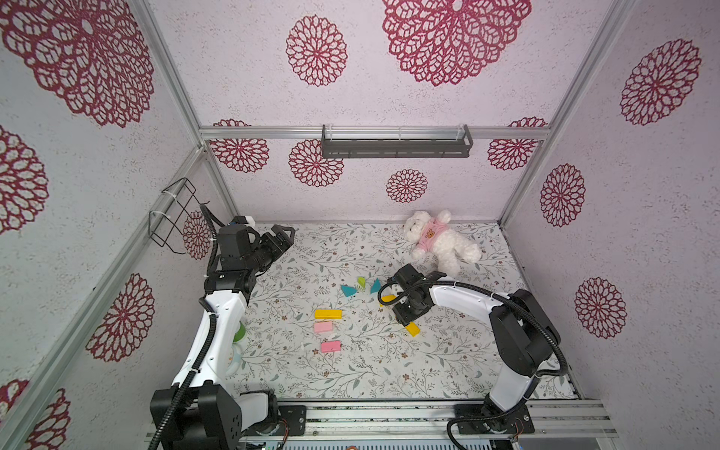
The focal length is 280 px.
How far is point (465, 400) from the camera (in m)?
0.802
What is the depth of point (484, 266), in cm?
108.9
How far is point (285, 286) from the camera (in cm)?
103.6
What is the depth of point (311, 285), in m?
1.039
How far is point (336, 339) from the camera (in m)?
0.904
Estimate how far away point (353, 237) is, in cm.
118.9
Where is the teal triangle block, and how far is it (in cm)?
(349, 291), 102.2 cm
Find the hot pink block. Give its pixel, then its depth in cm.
(335, 347), 88.0 cm
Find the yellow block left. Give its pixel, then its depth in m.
(321, 314), 0.955 m
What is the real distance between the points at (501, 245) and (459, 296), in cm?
69.2
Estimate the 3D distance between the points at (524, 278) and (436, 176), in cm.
54.0
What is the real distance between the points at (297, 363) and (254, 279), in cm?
38.2
